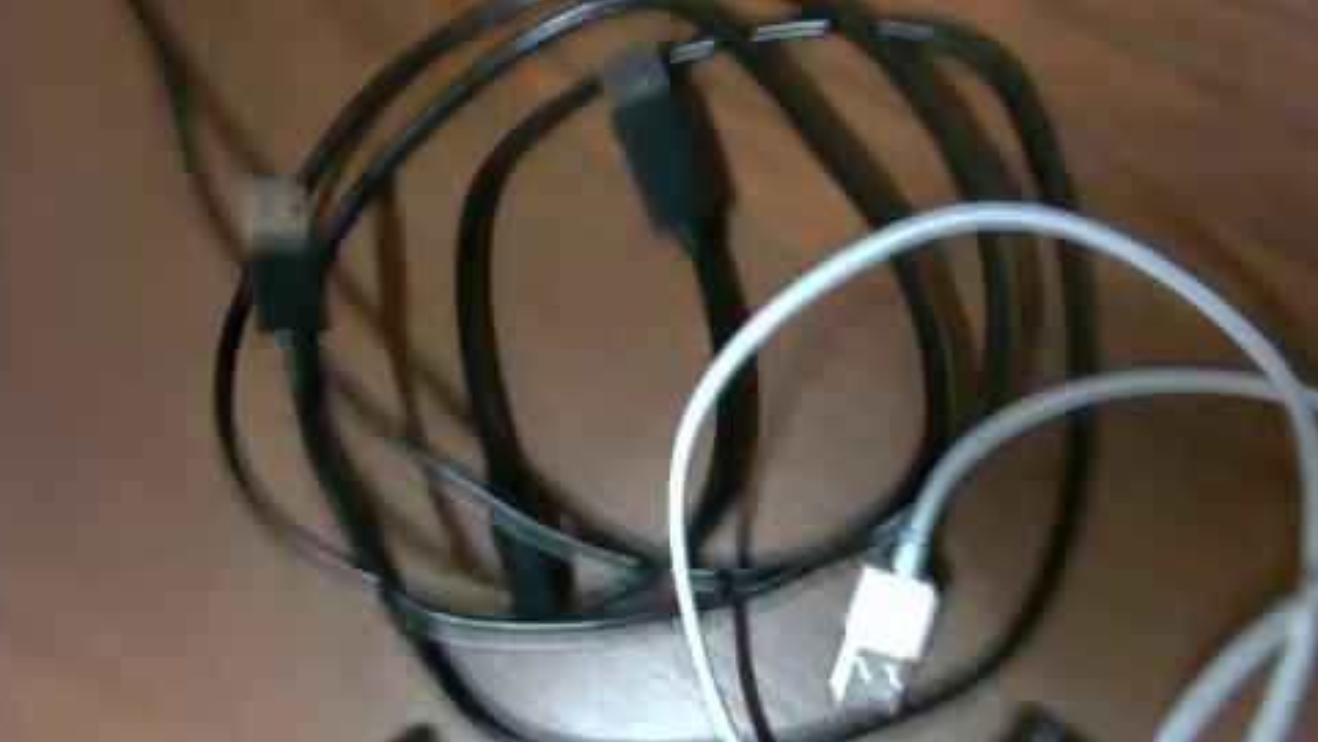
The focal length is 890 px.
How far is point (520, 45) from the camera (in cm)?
19.8
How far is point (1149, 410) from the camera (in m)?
0.158
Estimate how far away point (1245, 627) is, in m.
0.153
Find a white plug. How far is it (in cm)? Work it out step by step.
Pixel: (893, 605)
Edge pixels: (869, 696), (903, 574)
Size in the image = sqrt((903 - 869)^2 + (696 - 574)^2) = 127 px
Real size ≈ 2.6 cm
Distance from the camera = focal length * real size / size in the image = 890 * 2.6 / 127 = 18.2 cm
